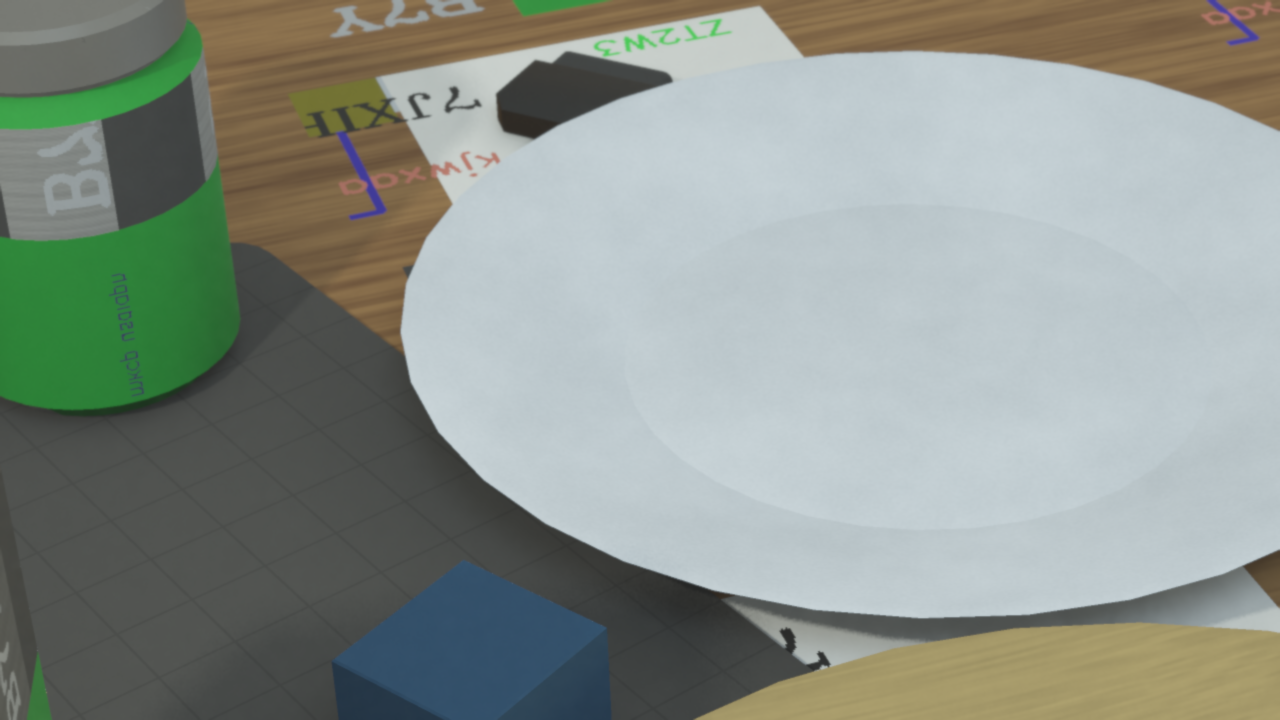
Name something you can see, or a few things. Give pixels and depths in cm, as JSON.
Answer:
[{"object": "plug", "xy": [568, 91], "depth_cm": 71.3}]

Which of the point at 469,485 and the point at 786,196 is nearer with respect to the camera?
the point at 469,485

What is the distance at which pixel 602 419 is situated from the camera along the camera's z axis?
0.59 m

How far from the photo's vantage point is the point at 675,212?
661 millimetres

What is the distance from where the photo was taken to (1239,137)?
661 millimetres

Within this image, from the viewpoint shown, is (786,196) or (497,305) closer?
(497,305)

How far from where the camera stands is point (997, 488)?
0.57m

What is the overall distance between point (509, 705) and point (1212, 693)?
12.8 cm

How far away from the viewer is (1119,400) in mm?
597

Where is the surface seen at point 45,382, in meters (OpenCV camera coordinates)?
(-0.130, 0.005, 0.596)

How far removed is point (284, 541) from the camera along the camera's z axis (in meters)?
0.57

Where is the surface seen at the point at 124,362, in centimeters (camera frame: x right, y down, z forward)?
(-11.2, 0.1, 59.5)

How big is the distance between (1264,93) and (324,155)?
24.7cm

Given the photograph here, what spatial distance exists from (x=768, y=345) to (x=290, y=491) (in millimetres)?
115

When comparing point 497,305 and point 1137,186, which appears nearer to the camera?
point 497,305

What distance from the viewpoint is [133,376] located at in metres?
0.60

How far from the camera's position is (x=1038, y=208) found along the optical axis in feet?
2.18

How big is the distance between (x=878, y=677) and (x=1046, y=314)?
0.15 meters
